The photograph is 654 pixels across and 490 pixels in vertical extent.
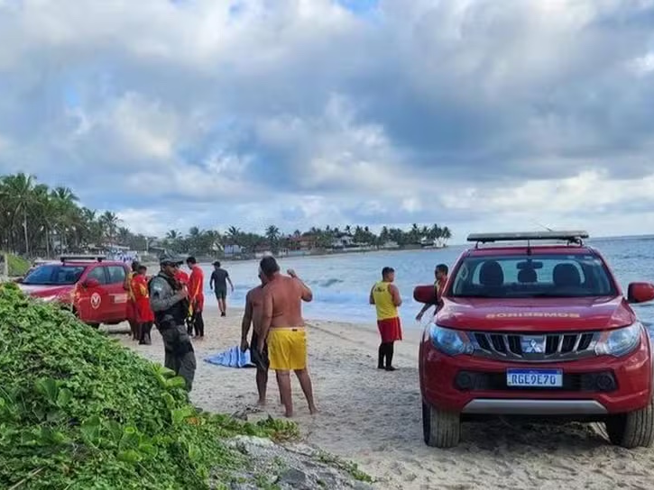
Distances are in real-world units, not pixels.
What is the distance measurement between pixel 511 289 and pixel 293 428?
2.39 meters

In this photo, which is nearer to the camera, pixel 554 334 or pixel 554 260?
pixel 554 334

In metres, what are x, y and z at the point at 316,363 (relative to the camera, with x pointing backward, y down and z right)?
(-11.54, 1.93, -0.17)

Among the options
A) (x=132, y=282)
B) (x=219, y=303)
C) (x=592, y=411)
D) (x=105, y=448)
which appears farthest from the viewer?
(x=219, y=303)

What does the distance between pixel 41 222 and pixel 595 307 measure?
82.0m

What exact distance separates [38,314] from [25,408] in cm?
96

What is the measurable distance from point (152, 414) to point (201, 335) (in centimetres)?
1132

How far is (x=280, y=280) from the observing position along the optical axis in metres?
7.20

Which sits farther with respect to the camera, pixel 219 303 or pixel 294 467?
pixel 219 303

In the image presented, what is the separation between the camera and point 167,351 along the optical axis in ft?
24.9

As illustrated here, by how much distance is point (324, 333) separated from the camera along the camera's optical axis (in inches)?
704

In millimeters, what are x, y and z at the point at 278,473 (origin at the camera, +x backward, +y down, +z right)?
(-4262, 1373, -292)

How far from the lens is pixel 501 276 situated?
266 inches

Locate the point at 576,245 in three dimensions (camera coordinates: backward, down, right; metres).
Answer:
(-7.10, 0.01, 2.51)

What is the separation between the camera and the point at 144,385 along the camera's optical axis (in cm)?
401

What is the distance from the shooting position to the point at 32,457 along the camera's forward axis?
304 cm

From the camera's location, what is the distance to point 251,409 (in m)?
7.54

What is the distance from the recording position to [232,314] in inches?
906

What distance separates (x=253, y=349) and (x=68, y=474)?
4643 millimetres

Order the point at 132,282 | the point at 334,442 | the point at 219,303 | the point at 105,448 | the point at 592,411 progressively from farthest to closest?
the point at 219,303 > the point at 132,282 > the point at 334,442 > the point at 592,411 > the point at 105,448

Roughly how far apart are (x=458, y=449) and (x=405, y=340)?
10641mm

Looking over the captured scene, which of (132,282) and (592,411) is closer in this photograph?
(592,411)

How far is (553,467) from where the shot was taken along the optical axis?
5.52 metres
